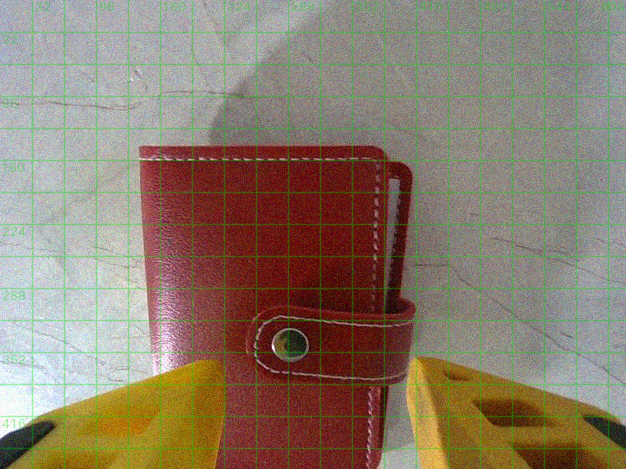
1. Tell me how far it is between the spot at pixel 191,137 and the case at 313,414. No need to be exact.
94 mm
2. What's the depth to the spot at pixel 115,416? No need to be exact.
71 mm
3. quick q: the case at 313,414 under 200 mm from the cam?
yes
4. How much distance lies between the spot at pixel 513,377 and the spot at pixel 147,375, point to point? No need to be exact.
130 mm
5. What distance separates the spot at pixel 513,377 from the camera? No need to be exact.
125 mm
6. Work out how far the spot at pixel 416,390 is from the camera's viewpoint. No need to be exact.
87 mm
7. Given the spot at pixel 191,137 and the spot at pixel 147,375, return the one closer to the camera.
the spot at pixel 191,137
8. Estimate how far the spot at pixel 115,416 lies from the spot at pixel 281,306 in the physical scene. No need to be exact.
45 mm
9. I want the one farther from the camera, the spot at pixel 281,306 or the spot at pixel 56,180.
the spot at pixel 56,180
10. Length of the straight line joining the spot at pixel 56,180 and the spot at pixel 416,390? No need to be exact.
134 mm
